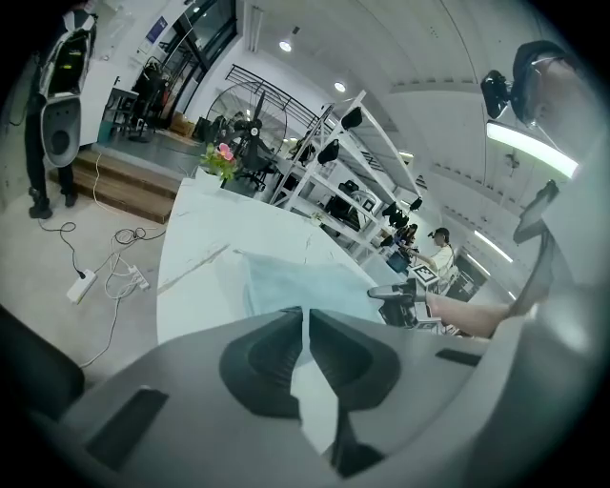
depth to the towel ... 0.29 meters
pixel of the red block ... not visible
viewer distance to point (431, 284) ... 0.28 meters
direct distance point (416, 153)–point (411, 166) ... 0.27 meters
